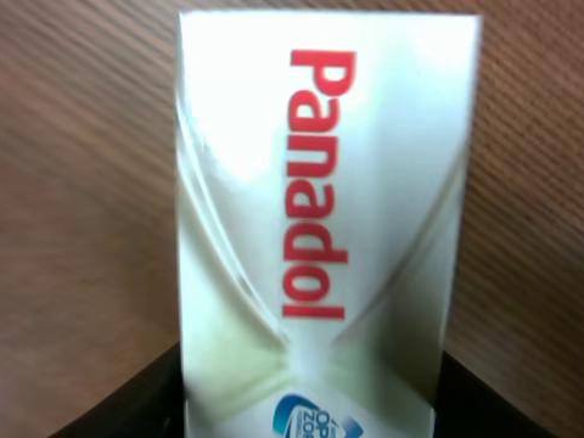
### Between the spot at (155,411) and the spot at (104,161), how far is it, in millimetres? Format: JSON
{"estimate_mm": 61}

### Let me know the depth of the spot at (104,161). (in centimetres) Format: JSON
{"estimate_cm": 10.0}

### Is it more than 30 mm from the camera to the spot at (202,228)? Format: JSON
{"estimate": true}

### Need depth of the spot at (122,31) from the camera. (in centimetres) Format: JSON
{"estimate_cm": 9.2}

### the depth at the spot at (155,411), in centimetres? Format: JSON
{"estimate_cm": 7.1}

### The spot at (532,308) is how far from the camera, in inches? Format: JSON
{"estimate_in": 3.8}

